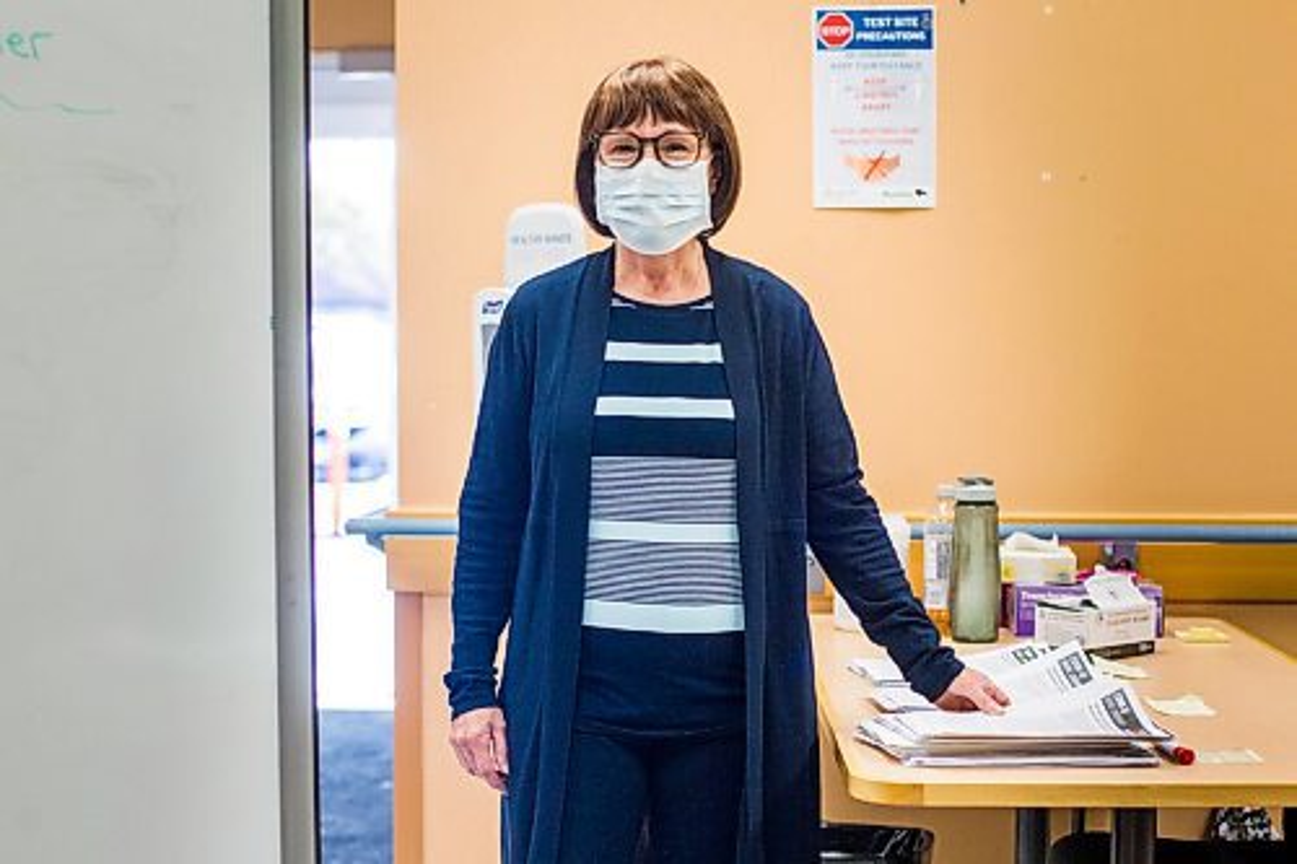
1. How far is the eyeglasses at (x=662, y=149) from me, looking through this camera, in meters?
Looks like 2.759 m.
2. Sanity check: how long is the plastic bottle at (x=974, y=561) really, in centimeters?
close to 22.8 cm
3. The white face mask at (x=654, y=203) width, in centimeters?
roughly 14.3 cm
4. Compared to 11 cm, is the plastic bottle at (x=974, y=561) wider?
no
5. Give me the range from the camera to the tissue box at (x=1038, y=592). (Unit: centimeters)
Estimated at 312.2 cm.
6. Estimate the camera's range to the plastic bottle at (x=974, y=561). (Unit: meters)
Somewhere near 3.114 m.
